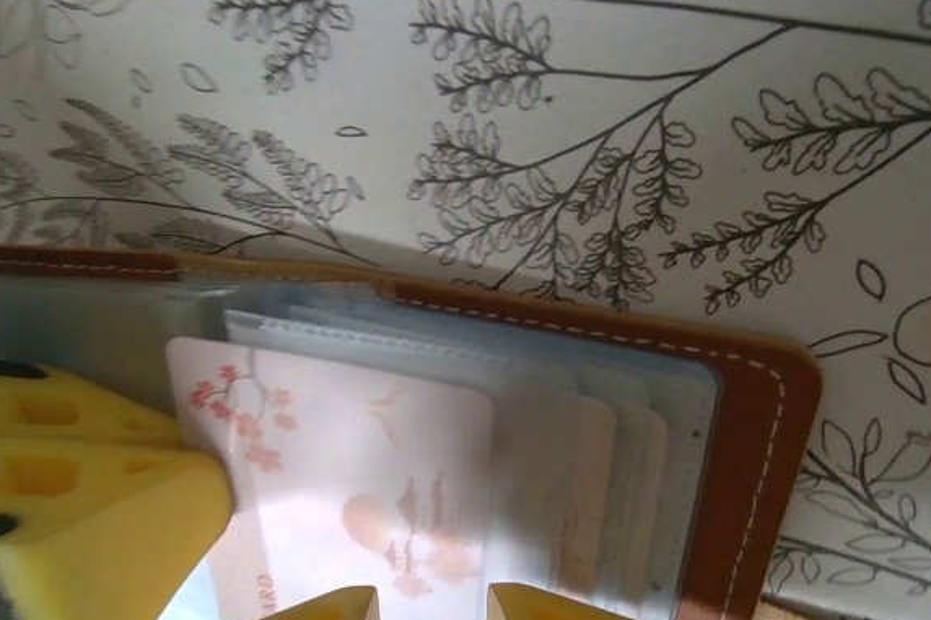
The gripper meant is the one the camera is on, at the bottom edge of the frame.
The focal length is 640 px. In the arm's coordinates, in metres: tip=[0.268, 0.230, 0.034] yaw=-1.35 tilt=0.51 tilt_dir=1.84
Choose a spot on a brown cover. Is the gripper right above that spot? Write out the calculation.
Brown cover: at (770, 378)
Where the gripper would land: (472, 556)
Error right in the image ≈ 0.036 m
Error up in the image ≈ 0.037 m
Image right, in the arm's axes = (cos(yaw), sin(yaw)) = (cos(-1.35), sin(-1.35)) = (0.219, -0.976)
Image up, in the arm's axes = (-sin(yaw), cos(yaw)) = (0.976, 0.219)
Move = error right × image right + error up × image up = 0.036 × (0.219, -0.976) + 0.037 × (0.976, 0.219) = (0.044, -0.027) m
Goal = tip + move = (0.268, 0.230) + (0.044, -0.027) = (0.312, 0.203) m
Length of the move = √(0.044² + (-0.027)²) = 0.052 m
Lined up (within 0.02 m)? 0.052 ≥ 0.02, so no
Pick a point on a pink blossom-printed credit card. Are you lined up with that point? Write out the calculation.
Pink blossom-printed credit card: at (358, 467)
Where the gripper would land: (472, 556)
Error right in the image ≈ -0.020 m
Error up in the image ≈ 0.013 m
Image right, in the arm's axes = (cos(yaw), sin(yaw)) = (cos(-1.35), sin(-1.35)) = (0.219, -0.976)
Image up, in the arm's axes = (-sin(yaw), cos(yaw)) = (0.976, 0.219)
Move = error right × image right + error up × image up = -0.020 × (0.219, -0.976) + 0.013 × (0.976, 0.219) = (0.008, 0.022) m
Goal = tip + move = (0.268, 0.230) + (0.008, 0.022) = (0.276, 0.252) m
Length of the move = √(0.008² + 0.022²) = 0.023 m
Lined up (within 0.02 m)? 0.023 ≥ 0.02, so no
